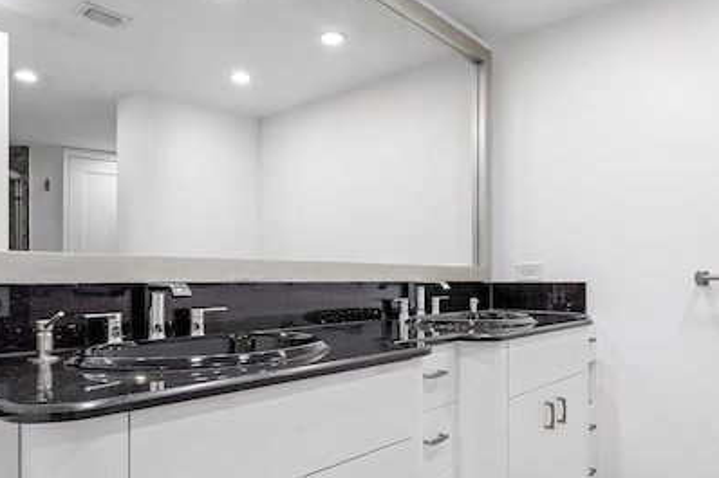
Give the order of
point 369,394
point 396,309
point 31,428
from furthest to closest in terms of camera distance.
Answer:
point 396,309 → point 369,394 → point 31,428

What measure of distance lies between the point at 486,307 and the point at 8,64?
6.91 feet

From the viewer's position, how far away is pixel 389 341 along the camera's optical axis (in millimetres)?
1366

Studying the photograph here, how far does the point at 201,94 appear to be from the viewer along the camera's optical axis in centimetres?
161

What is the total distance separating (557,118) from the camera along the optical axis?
2.52 metres

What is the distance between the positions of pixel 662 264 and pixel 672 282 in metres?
0.08

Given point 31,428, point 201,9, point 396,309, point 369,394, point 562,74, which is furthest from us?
point 562,74

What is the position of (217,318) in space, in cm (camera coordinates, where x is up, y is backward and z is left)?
(-23, -152, 40)

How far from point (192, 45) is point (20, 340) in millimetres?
906

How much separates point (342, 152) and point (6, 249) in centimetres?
118

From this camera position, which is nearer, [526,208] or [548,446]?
[548,446]

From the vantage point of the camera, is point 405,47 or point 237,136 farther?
point 405,47

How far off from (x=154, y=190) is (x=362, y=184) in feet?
2.90

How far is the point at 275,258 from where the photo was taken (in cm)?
174

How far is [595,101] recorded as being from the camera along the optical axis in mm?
2409

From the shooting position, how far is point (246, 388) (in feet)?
3.04

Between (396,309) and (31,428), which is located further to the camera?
(396,309)

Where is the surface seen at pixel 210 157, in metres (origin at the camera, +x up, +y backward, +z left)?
(0.24, -1.62, 0.44)

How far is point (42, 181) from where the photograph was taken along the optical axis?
1.24m

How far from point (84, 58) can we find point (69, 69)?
0.16ft

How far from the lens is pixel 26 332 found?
1.16 m

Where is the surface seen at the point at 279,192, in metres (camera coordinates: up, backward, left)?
(0.15, -1.80, 0.27)

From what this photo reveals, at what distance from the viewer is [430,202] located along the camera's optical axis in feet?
8.03
